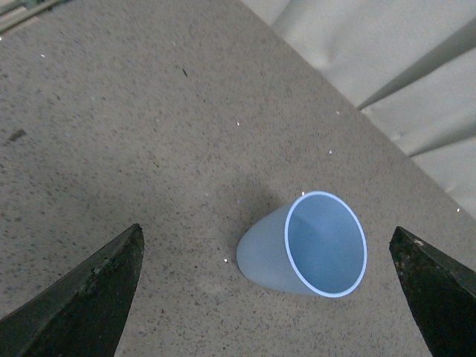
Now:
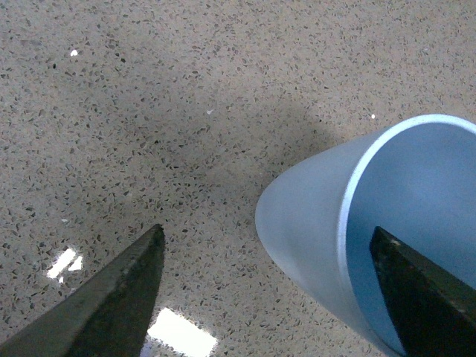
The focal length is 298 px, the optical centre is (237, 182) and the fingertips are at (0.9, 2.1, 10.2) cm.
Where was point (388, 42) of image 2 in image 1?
[307, 148]
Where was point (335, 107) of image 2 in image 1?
[280, 188]
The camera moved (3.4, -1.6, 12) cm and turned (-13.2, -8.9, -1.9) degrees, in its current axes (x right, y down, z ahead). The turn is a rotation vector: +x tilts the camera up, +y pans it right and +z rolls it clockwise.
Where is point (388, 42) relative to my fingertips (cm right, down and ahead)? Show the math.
Same point in image 1: (307, 148)
Lens distortion: small
With the camera's turn undone = (307, 148) rotated by (13.2, 8.9, 1.9) degrees = (366, 75)
Disparity in y = 75 − 42 = 33 px
Pixels from centre = 75 − 182 = -107 px
Depth = (focal length × move down − pixels from centre × move ahead) / disparity = (298 × (-1.6) − (-107) × 12) / 33 = (-476.8 − (-1284)) / 33 = 807.2 / 33 = 24.5 cm
Right of the camera ≈ 12.6 cm
Down from the camera ≈ -11.7 cm
Offset = (right, down, depth) − fingertips = (12.6, -11.7, 24.5) − (0.9, 2.1, 10.2) = (11.7, -13.8, 14.3) cm
Would closing now pinch that exact spot? no
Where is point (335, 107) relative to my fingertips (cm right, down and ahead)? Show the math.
Same point in image 1: (280, 188)
Lens distortion: small
With the camera's turn undone = (280, 188) rotated by (13.2, 8.9, 1.9) degrees = (331, 120)
Disparity in y = 120 − 107 = 13 px
Pixels from centre = 120 − 182 = -62 px
Depth = (focal length × move down − pixels from centre × move ahead) / disparity = (298 × (-1.6) − (-62) × 12) / 13 = (-476.8 − (-744)) / 13 = 267.2 / 13 = 20.6 cm
Right of the camera = (x − centre x) × depth / focal length = (335 − 237) × 20.6 / 298 = 6.8 cm
Down from the camera = (y − centre y) × depth / focal length = (107 − 182) × 20.6 / 298 = -5.2 cm
Offset = (right, down, depth) − fingertips = (6.8, -5.2, 20.6) − (0.9, 2.1, 10.2) = (5.9, -7.3, 10.4) cm
Would closing now pinch that exact spot? no
